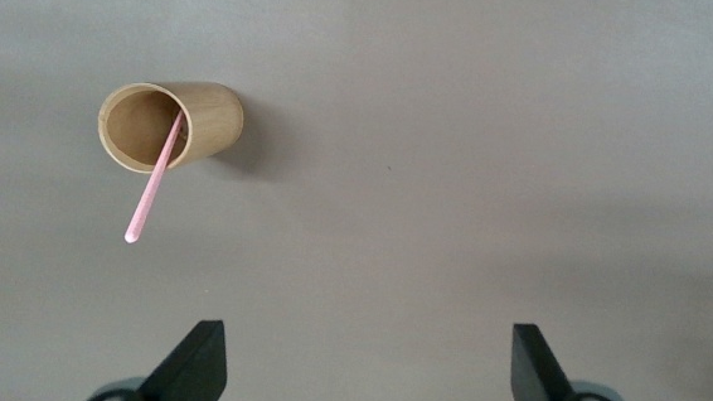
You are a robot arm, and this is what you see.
Operator: What distance along the pointing axis separates the jaws from the pink stick @ (139, 221) in inches? Digits only.
Robot: 7.9
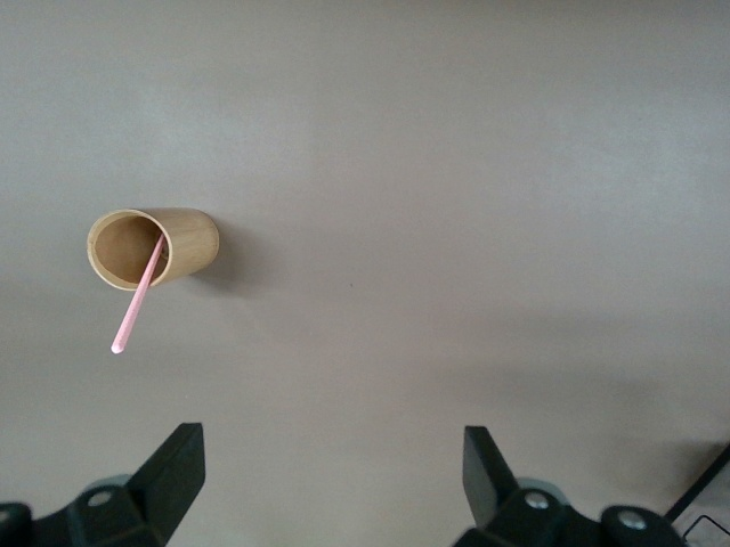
Operator: What distance along the pointing axis separates the jaws from the tan cup @ (122, 238) in inches? Digits only.
Robot: 12.3
